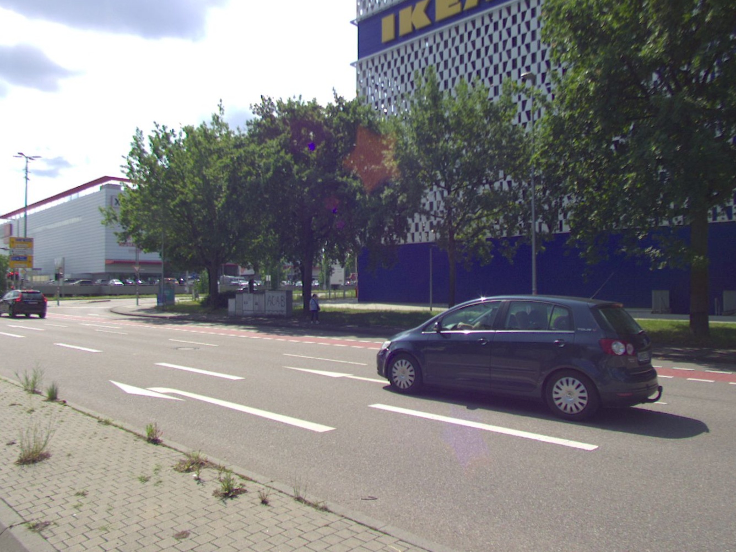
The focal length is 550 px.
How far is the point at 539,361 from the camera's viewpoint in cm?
709

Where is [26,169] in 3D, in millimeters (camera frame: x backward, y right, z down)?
(-52691, -33449, -10050)

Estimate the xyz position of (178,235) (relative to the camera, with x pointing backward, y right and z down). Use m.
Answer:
(-44.93, -15.71, -3.26)

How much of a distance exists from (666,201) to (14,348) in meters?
20.1

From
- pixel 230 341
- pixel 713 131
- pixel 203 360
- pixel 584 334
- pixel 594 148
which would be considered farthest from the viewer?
pixel 230 341

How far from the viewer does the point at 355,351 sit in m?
15.6

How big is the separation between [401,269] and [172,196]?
18.7 m

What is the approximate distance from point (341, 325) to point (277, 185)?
7.40 m

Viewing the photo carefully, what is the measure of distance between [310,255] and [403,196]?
6.43m

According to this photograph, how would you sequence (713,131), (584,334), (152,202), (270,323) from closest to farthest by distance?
(584,334) < (713,131) < (270,323) < (152,202)

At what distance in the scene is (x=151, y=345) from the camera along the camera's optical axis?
1609cm

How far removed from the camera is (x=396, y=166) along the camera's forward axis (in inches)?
907

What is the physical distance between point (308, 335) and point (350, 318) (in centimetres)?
888

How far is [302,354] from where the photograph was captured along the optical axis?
14.3 m

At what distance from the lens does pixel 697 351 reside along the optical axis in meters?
6.37

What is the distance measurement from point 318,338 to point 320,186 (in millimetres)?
8868

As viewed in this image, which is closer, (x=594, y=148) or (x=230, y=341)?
(x=594, y=148)

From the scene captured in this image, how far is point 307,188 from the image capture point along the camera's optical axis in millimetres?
27020

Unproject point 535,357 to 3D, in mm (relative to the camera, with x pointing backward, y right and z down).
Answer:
(-7132, 2139, 1020)

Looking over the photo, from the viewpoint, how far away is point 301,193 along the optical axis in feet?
88.7

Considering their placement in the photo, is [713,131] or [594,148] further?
[594,148]

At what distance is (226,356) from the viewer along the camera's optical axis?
529 inches

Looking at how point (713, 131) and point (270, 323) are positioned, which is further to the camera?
point (270, 323)
